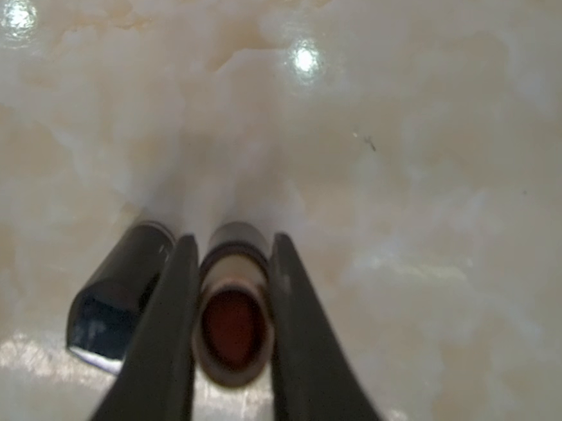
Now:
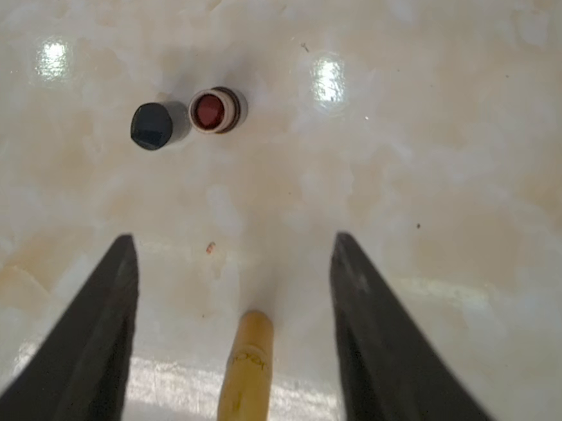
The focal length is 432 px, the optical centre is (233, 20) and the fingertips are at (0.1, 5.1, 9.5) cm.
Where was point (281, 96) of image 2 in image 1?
[329, 223]
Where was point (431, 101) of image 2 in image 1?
out of view
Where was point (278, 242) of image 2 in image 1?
out of view
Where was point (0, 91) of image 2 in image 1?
out of view
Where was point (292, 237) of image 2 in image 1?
out of view
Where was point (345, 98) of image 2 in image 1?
[434, 235]
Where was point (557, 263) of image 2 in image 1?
out of view
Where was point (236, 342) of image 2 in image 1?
out of view
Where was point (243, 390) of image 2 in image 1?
out of view
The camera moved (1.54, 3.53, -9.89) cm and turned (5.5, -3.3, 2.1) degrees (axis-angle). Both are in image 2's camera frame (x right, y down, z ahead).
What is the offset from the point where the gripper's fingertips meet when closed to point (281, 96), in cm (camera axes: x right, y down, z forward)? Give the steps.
Match in image 1: (329, 223)
Lens distortion: small
Without the rotation = (329, 223) rotated by (-5.5, 3.3, -2.1) degrees = (370, 275)
Parallax in y = 275 − 96 = 179 px
Pixels from centre = 275 − 20 = 255 px
Depth = (focal length × move down − pixels from centre × move ahead) / parallax = (432 × 3.53 − 255 × (-9.89)) / 179 = (1524.96 − (-2521.95)) / 179 = 4046.91 / 179 = 22.6 cm
Right of the camera ≈ 2.6 cm
Down from the camera ≈ 3.7 cm
From the fingertips = (right, down, depth) − fingertips = (2.6, 3.7, 22.6) − (0.1, 5.1, 9.5) = (2.5, -1.4, 13.1) cm
Would the fingertips close on that exact spot? no
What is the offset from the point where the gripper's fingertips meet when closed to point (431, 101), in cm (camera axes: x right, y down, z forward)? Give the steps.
Match in image 1: out of view, so can't triangulate
Estimated depth ≈ 22.0 cm
Right of the camera ≈ 10.1 cm
Down from the camera ≈ 3.9 cm
From the fingertips = (right, down, depth) − fingertips = (10.1, 3.9, 22.0) − (0.1, 5.1, 9.5) = (10.0, -1.2, 12.5) cm
Would the fingertips close on that exact spot? no
